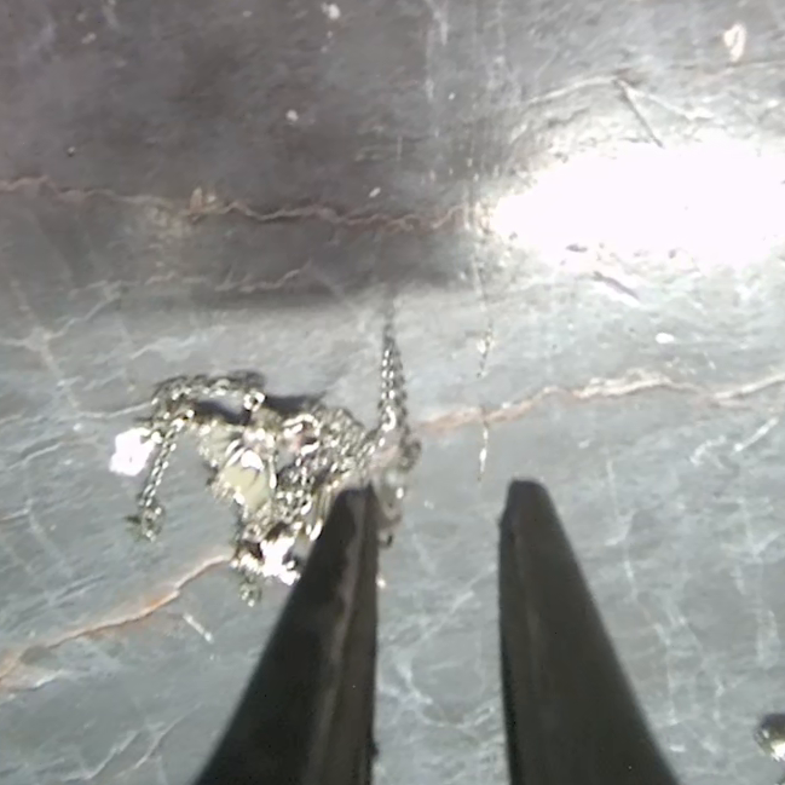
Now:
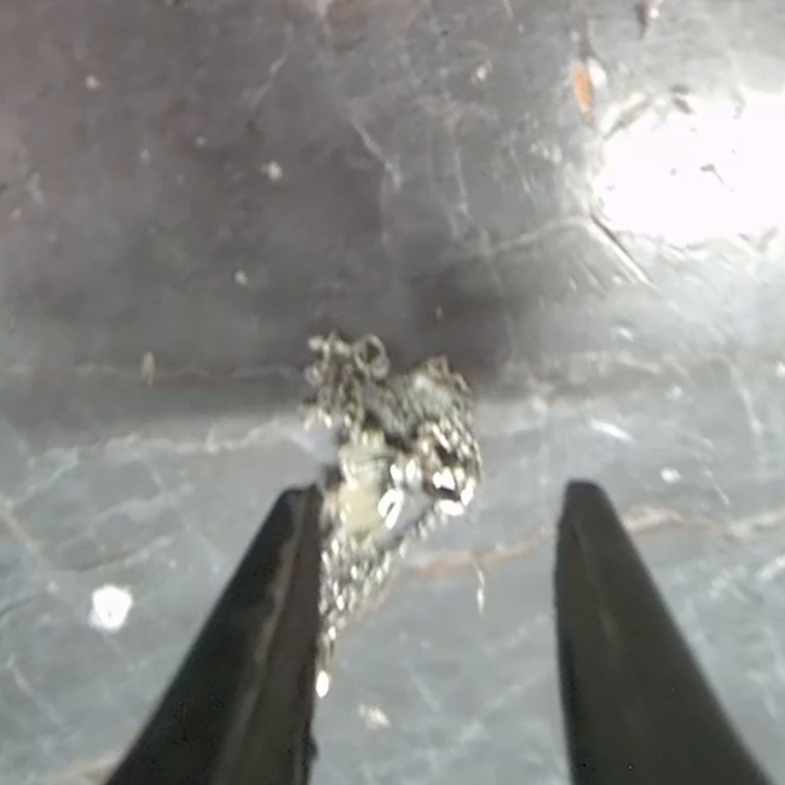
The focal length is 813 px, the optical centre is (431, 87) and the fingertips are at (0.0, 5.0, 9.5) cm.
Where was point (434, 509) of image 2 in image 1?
[449, 362]
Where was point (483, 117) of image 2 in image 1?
out of view
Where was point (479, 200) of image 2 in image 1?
[515, 54]
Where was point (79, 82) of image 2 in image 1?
out of view
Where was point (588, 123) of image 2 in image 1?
out of view
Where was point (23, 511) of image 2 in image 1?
[60, 345]
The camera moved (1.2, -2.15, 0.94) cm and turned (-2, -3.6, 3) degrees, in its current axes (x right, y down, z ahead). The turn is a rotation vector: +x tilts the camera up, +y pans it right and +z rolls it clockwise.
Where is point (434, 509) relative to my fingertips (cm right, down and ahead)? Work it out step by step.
Same point in image 1: (449, 362)
Lens distortion: small
Corrected for the turn = (449, 362) rotated by (2, 3.6, -3) degrees = (513, 329)
Parallax in y = 329 - 509 = -180 px
Pixels from centre = 329 - 87 = 242 px
Depth = (focal length * move down - pixels from centre * move ahead) / parallax = (813 * (-2.15) - 242 * 0.94) / (-180) = (-1747.95 - 227.48) / (-180) = -1975.43 / (-180) = 11.0 cm
Right of the camera ~ 0.0 cm
Down from the camera ~ 5.4 cm
From the fingertips = (right, down, depth) - fingertips = (0.0, 5.4, 11.0) - (0.0, 5.0, 9.5) = (0.0, 0.4, 1.5) cm
Would the fingertips close on that exact spot? maybe
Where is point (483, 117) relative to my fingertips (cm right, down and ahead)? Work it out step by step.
Same point in image 1: out of view, so can't triangulate
Depth ~ 9.5 cm
Right of the camera = (x - centre x) * depth / focal length = (483 - 431) * 9.5 / 813 = 0.6 cm
Down from the camera = (y - centre y) * depth / focal length = (117 - 87) * 9.5 / 813 = 0.4 cm
From the fingertips = (right, down, depth) - fingertips = (0.6, 0.4, 9.5) - (0.0, 5.0, 9.5) = (0.6, -4.6, 0.0) cm
Would the fingertips close on that exact spot? no
